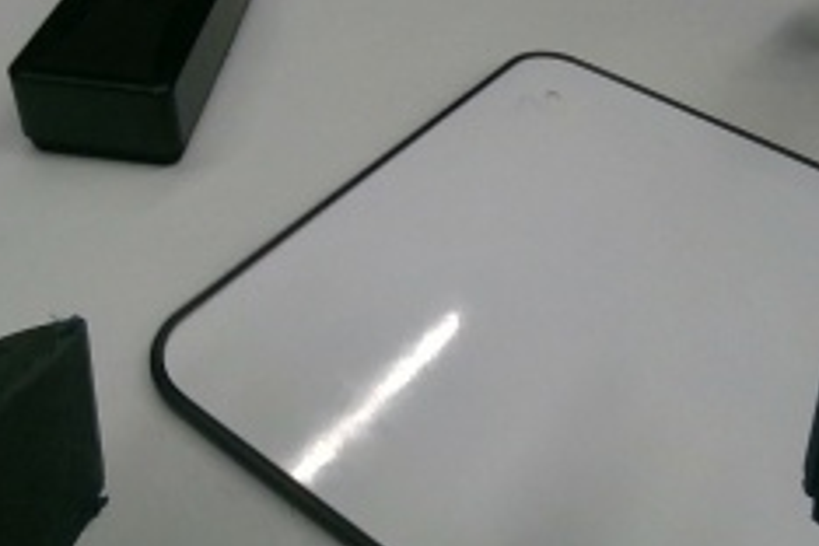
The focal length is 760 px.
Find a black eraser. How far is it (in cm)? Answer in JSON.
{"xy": [113, 71], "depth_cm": 22.5}
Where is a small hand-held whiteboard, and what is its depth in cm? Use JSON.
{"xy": [502, 362], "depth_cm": 19.4}
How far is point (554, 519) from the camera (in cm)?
16.6
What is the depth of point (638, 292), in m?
0.21
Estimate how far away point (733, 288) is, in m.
0.22
